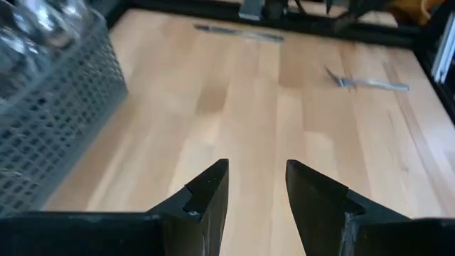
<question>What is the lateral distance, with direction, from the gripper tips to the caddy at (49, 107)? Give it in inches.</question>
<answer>Left 8.4 inches.</answer>
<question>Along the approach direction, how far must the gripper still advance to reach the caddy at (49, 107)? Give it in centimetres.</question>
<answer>15.3 centimetres.</answer>
